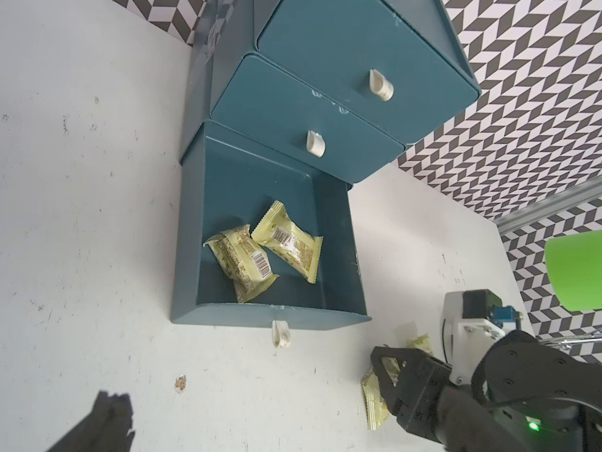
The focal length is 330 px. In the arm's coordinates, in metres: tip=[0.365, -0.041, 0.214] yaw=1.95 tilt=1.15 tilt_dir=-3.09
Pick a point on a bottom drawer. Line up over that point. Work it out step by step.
Bottom drawer: at (237, 174)
Going straight down, the gripper lands at: (105, 421)
Error right in the image: about 0.091 m
Error up in the image: about 0.242 m
Image right, in the arm's axes = (cos(yaw), sin(yaw)) = (cos(1.95), sin(1.95)) = (-0.370, 0.929)
Image up, in the arm's axes = (-sin(yaw), cos(yaw)) = (-0.929, -0.370)
Move = error right * image right + error up * image up = 0.091 * (-0.370, 0.929) + 0.242 * (-0.929, -0.370) = (-0.258, -0.005) m
New position = tip + move = (0.365, -0.041) + (-0.258, -0.005) = (0.107, -0.046) m
Distance to move = sqrt((-0.258)^2 + (-0.005)^2) = 0.258 m
Already lined up (within 0.02 m)? 0.258 >= 0.02, so no
